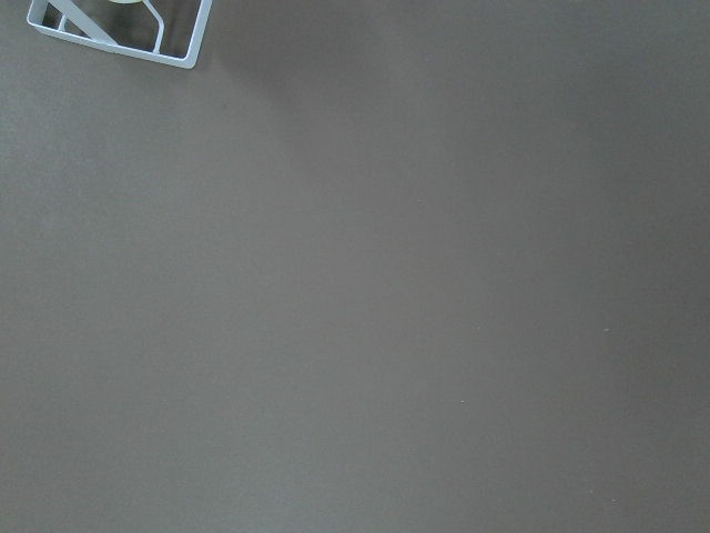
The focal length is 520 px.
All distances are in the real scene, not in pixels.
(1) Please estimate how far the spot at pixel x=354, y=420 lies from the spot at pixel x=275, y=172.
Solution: 7.5 in
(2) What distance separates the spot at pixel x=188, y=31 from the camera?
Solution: 15.5 in
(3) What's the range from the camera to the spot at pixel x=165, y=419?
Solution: 15.1 in
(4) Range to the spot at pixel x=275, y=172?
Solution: 15.2 in
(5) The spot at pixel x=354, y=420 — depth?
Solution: 14.7 in
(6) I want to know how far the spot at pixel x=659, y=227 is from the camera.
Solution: 14.4 in
